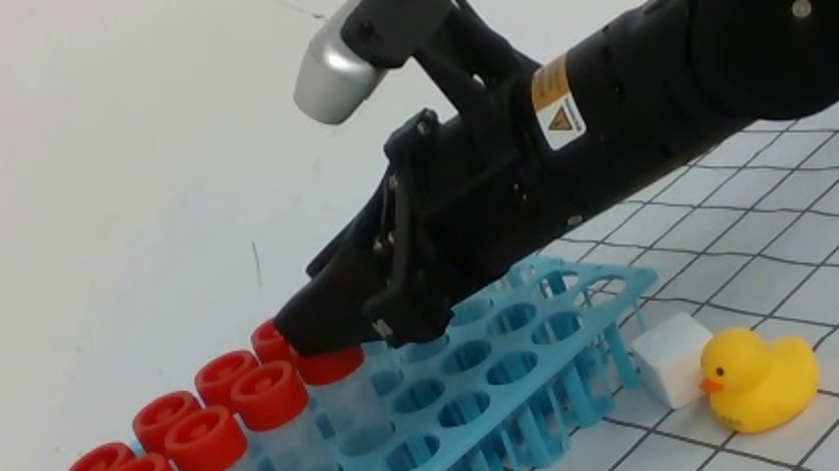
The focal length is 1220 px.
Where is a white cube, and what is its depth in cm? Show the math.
Location: (667, 349)
Edges: (657, 326), (700, 394)
Apparent size = √((700 − 657)² + (394 − 326)²) = 80 px
True size ≈ 3.8 cm
Depth = focal length × true size ÷ apparent size = 1220 × 3.8 ÷ 80 = 58.0 cm
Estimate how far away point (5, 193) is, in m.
0.61
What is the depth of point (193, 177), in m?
0.68
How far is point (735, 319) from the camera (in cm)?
61.1
